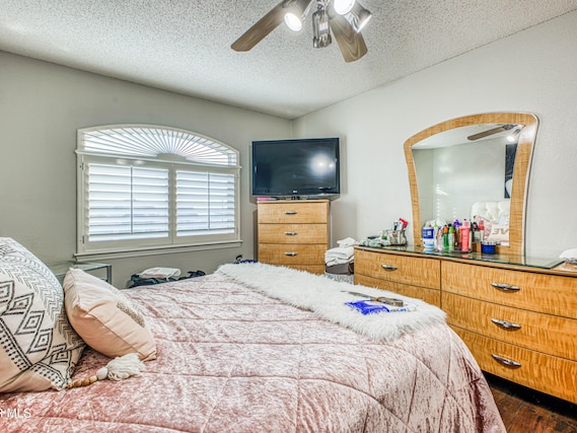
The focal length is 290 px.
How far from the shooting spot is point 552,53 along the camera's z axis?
6.66ft

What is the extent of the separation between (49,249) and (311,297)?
2.43m

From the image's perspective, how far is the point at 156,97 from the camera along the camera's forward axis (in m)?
3.09

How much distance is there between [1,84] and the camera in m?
2.31

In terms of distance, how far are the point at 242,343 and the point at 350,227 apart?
2539 millimetres

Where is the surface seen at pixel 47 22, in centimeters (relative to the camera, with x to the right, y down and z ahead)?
(-165, -132, 196)

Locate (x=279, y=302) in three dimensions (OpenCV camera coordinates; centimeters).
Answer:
(-5, 47, 159)

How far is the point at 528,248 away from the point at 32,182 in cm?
398

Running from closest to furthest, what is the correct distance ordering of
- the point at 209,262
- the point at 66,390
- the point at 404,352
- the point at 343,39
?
the point at 66,390 → the point at 404,352 → the point at 343,39 → the point at 209,262

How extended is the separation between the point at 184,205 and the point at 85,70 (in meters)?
1.54

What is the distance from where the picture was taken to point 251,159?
3.74 metres

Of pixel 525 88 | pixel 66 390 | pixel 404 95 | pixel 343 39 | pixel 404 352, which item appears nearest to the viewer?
pixel 66 390

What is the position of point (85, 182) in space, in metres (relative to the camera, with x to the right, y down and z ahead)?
(-1.89, -0.32, 2.68)

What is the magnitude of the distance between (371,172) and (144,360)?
9.29ft

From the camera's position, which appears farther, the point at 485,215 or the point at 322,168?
the point at 322,168

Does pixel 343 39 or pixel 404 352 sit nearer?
pixel 404 352

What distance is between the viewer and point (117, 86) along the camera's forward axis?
112 inches

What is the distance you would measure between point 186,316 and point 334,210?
8.42 ft

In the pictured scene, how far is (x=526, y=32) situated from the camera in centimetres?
214

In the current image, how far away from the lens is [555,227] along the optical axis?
202cm

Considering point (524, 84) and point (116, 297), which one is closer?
point (116, 297)

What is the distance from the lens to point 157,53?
7.81 feet

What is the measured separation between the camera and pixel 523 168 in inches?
84.0
